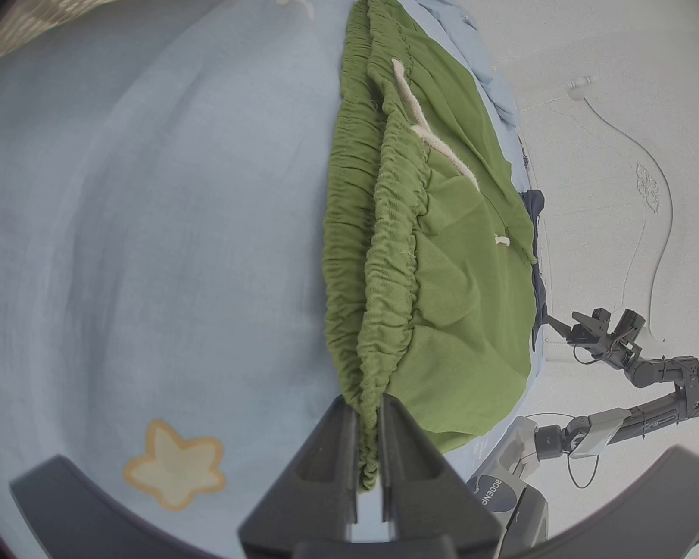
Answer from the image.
What's the z-distance of the spot at [540, 304] from the camera in centimeters?
48.7 centimeters

Which is at less depth: the spot at [215, 224] or the spot at [316, 154]?
the spot at [215, 224]

Hey, which is nearer the camera, the spot at [361, 301] or the spot at [435, 127]?
the spot at [361, 301]

